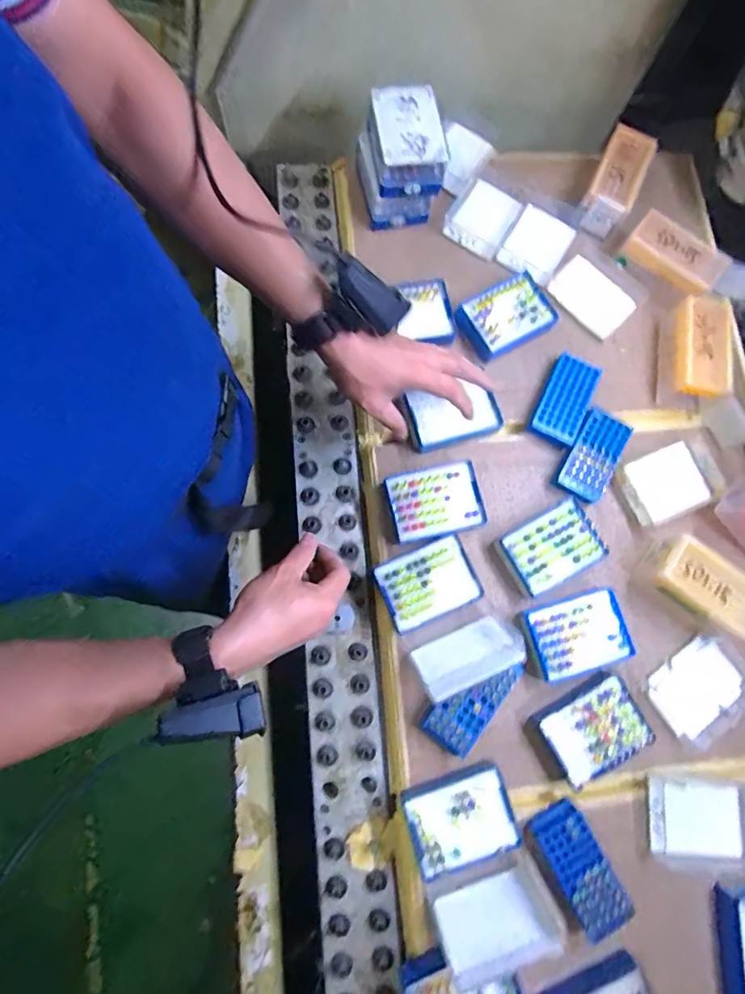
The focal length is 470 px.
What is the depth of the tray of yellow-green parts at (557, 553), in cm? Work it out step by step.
Endpoints: (510, 572), (592, 524)
True span ≈ 11.1 cm
Span in the image = √((592 − 510)² + (572 − 524)²) = 95 px
Depth = focal length × true span / span in the image = 470 × 11.1 / 95 = 54.9 cm
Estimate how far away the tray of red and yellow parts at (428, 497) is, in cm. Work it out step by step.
Endpoints: (389, 513), (479, 491)
True span ≈ 10.8 cm
Span in the image = √((479 − 389)² + (513 − 491)²) = 93 px
Depth = focal length × true span / span in the image = 470 × 10.8 / 93 = 54.6 cm
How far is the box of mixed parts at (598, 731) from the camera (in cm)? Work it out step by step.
Endpoints: (552, 757), (635, 702)
True span ≈ 10.7 cm
Span in the image = √((635 − 552)² + (757 − 702)²) = 100 px
Depth = focal length × true span / span in the image = 470 × 10.7 / 100 = 50.3 cm
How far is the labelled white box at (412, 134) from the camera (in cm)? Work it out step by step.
Endpoints: (397, 86), (418, 195)
True span ≈ 13.5 cm
Span in the image = √((418 − 397)² + (195 − 86)²) = 111 px
Depth = focal length × true span / span in the image = 470 × 13.5 / 111 = 57.2 cm
